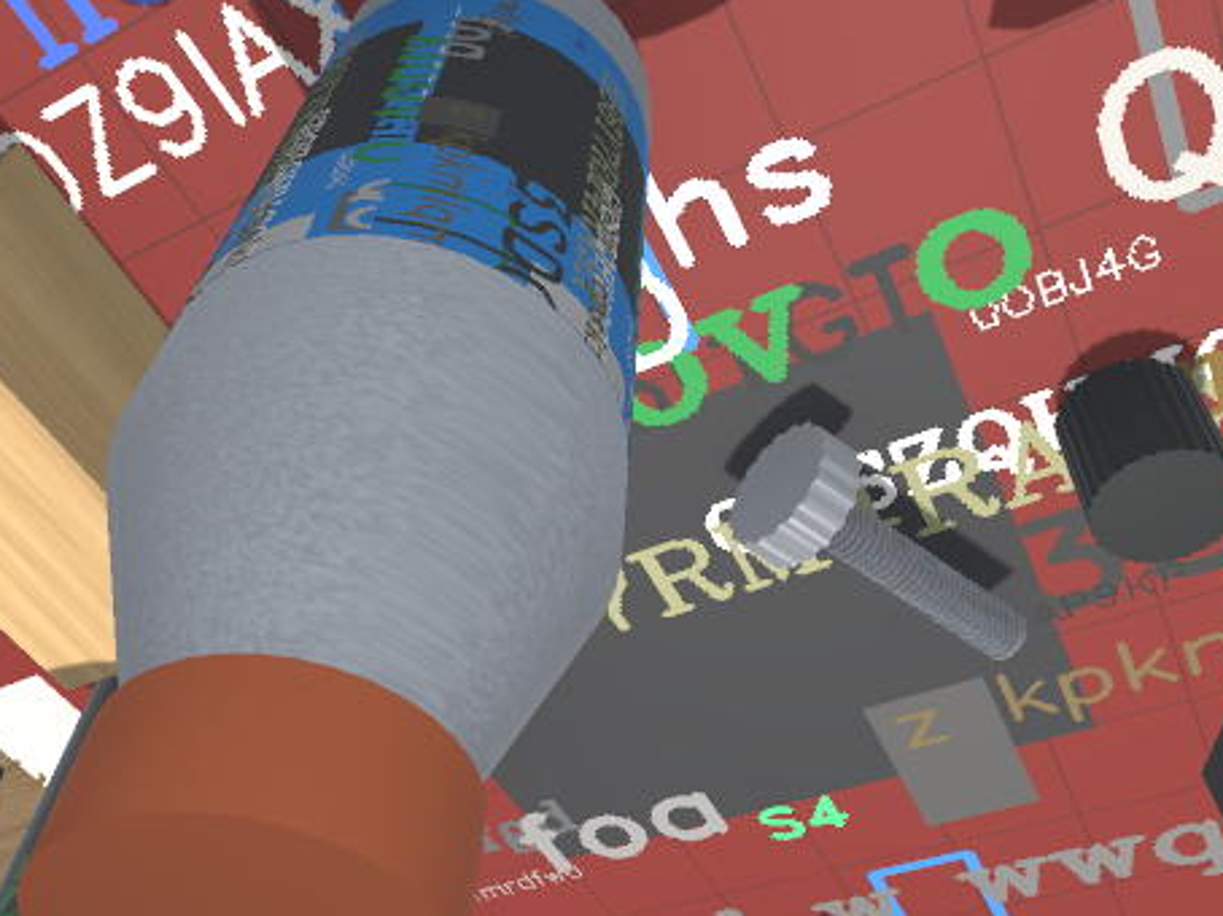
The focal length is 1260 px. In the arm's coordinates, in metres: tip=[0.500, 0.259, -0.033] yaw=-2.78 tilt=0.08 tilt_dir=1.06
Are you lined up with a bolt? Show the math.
Bolt: pixel (814, 510)
Spot straight below the gripper: (606, 608)
Gap right in the picture ≈ 0.030 m
Gap up in the picture ≈ -0.049 m (measured in the arm's xy plane; from this camera angle, the point appears above the landing spot)
Picture right, in the arm's axes = (cos(yaw), sin(yaw)) = (cos(-2.78), sin(-2.78)) = (-0.935, -0.354)
Picture up, in the arm's axes = (-sin(yaw), cos(yaw)) = (0.354, -0.935)
Move = gap right × picture right + gap up × picture up = 0.030 × (-0.935, -0.354) + (-0.049) × (0.354, -0.935) = (-0.045, 0.035) m
New position = tip + move = (0.500, 0.259) + (-0.045, 0.035) = (0.455, 0.294) m
Distance to move = √((-0.045)² + 0.035²) = 0.057 m
Lined up (within 0.02 m)? 0.057 ≥ 0.02, so no
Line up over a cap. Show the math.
Cap: pixel (1148, 462)
Spot straight below the gripper: (606, 608)
Gap right in the picture ≈ 0.078 m
Gap up in the picture ≈ -0.035 m (measured in the arm's xy plane; from this camera angle, the point appears above the landing spot)
Picture right, in the arm's axes = (cos(yaw), sin(yaw)) = (cos(-2.78), sin(-2.78)) = (-0.935, -0.354)
Picture up, in the arm's axes = (-sin(yaw), cos(yaw)) = (0.354, -0.935)
Move = gap right × picture right + gap up × picture up = 0.078 × (-0.935, -0.354) + (-0.035) × (0.354, -0.935) = (-0.085, 0.005) m
New position = tip + move = (0.500, 0.259) + (-0.085, 0.005) = (0.415, 0.264) m
Distance to move = √((-0.085)² + 0.005²) = 0.085 m
Lined up before moving (within 0.02 m)? 0.085 ≥ 0.02, so no
